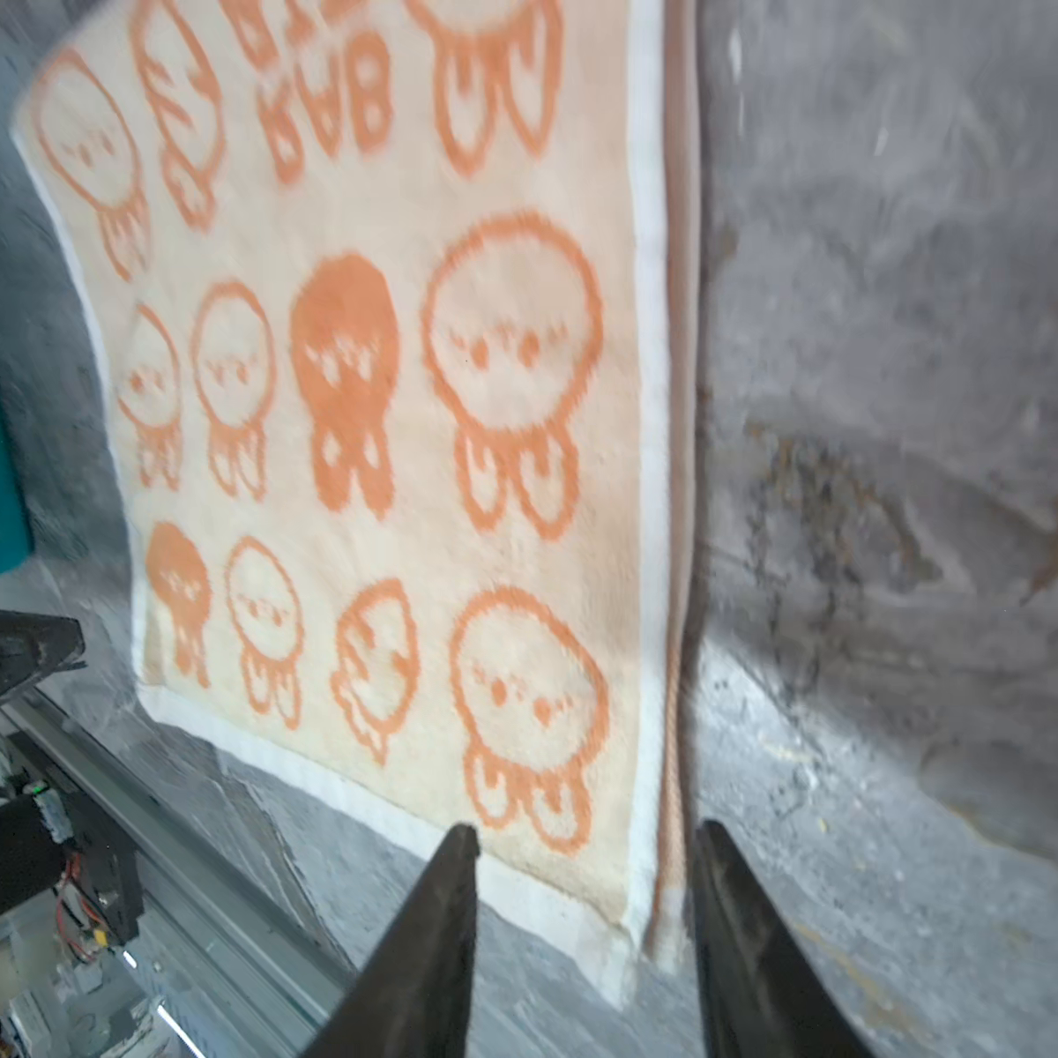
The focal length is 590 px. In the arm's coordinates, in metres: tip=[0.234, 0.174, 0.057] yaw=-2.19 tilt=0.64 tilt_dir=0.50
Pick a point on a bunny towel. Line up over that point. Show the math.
Bunny towel: pixel (374, 413)
Going straight down, the gripper lands at: (695, 721)
Gap right in the picture ≈ -0.093 m
Gap up in the picture ≈ 0.061 m
Picture right, in the arm's axes = (cos(yaw), sin(yaw)) = (cos(-2.19), sin(-2.19)) = (-0.580, -0.814)
Picture up, in the arm's axes = (-sin(yaw), cos(yaw)) = (0.814, -0.580)
Move = gap right · picture right + gap up · picture up = -0.093 · (-0.580, -0.814) + 0.061 · (0.814, -0.580) = (0.104, 0.040) m
Target = tip + move = (0.234, 0.174) + (0.104, 0.040) = (0.338, 0.214) m
Distance to move = √(0.104² + 0.040²) = 0.111 m
Lined up before the move (within 0.02 m)? 0.111 ≥ 0.02, so no
